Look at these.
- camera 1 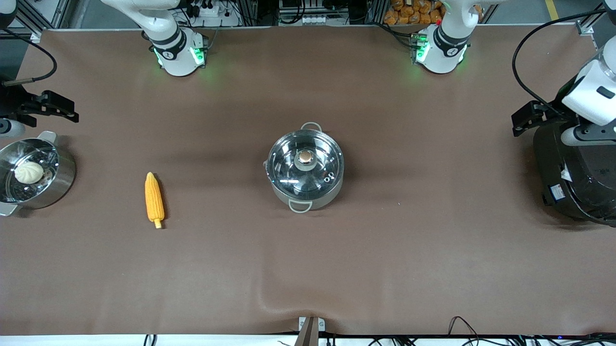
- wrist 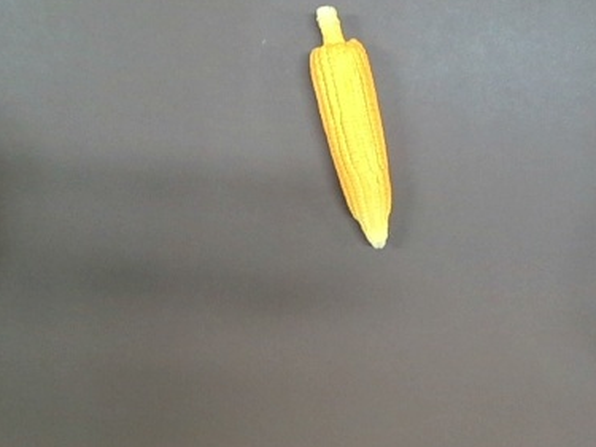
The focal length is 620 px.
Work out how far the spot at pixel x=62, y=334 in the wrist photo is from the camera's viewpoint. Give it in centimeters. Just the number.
64.2
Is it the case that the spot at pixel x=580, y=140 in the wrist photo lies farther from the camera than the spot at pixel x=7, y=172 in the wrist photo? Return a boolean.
False
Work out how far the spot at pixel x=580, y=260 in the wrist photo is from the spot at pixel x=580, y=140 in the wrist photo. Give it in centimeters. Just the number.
11.2
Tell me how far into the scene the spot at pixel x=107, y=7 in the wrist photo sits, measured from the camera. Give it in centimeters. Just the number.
57.0
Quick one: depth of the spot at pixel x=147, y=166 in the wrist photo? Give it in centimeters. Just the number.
59.4
